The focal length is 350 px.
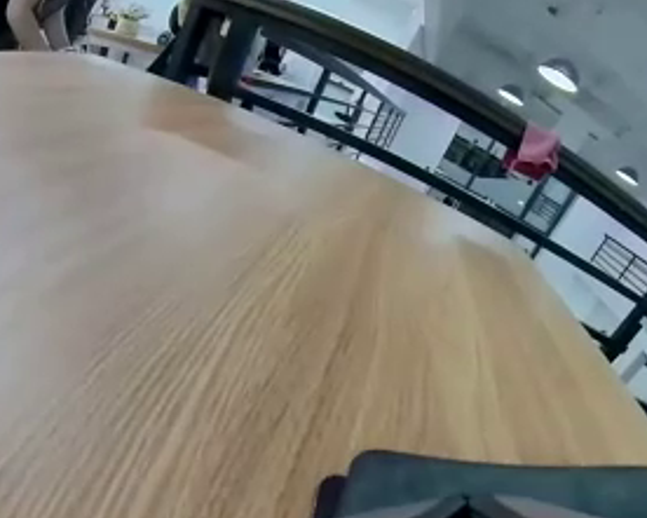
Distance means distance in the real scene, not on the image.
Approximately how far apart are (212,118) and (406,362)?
0.568 meters

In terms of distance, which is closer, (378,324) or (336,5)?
(378,324)

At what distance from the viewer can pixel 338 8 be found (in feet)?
14.223

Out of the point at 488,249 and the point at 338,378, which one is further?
the point at 488,249

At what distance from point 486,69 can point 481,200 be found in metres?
6.042

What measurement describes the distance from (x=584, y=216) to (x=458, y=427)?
718.6 centimetres

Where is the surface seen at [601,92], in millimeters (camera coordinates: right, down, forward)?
(3815, -2720, 4009)

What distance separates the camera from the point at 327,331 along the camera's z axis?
21.3 cm

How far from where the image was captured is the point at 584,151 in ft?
16.251

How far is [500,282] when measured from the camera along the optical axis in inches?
16.69

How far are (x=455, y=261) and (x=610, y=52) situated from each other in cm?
492.9

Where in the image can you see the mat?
(519, 486)

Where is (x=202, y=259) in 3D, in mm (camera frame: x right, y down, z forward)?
(-78, -1, 242)

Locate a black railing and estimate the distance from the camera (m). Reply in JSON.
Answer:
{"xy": [479, 123], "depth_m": 0.777}

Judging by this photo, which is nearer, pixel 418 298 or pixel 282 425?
pixel 282 425

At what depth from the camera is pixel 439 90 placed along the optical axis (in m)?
0.773

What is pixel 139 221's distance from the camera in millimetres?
257

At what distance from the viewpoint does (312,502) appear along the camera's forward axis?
11.5 cm

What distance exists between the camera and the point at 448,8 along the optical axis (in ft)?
12.037
